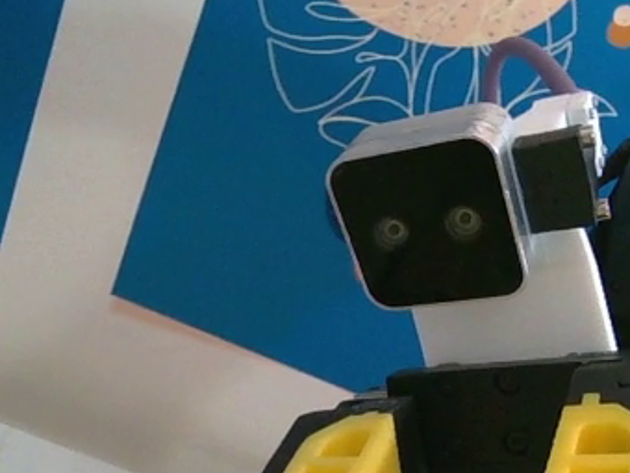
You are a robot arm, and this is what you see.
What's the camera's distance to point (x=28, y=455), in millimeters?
It's about 652 millimeters away.

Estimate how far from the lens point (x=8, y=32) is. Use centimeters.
Point (x=8, y=32) sits about 67.2 centimeters away.

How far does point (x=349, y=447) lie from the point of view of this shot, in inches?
6.5 inches from the camera.

